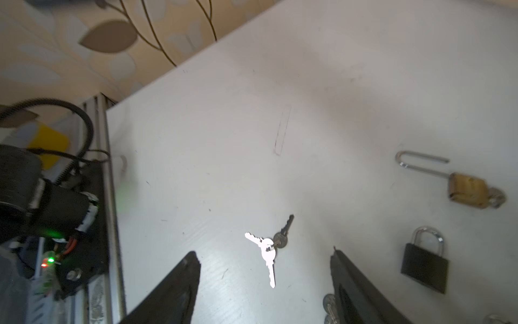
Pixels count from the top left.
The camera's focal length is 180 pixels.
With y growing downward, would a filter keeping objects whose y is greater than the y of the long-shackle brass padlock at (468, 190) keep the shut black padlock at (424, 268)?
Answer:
Yes.
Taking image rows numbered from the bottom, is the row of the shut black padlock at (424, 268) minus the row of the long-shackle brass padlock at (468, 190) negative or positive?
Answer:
Negative.
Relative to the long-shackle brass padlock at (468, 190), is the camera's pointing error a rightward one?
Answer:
No.
